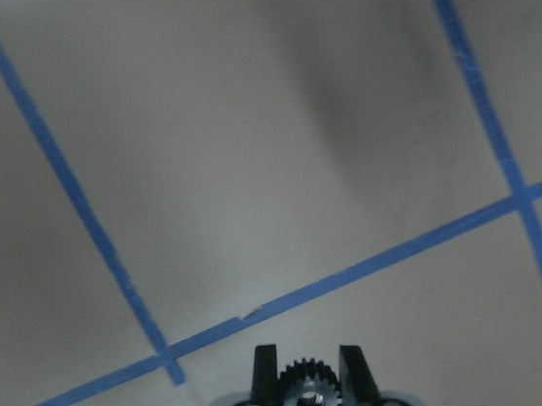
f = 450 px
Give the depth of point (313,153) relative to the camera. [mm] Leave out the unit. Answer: 270
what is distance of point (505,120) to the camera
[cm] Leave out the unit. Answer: 26.7
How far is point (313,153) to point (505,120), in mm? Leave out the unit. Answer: 115
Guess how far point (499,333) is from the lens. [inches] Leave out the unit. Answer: 11.4
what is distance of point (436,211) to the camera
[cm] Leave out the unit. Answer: 27.6
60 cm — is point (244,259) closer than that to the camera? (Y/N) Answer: Y
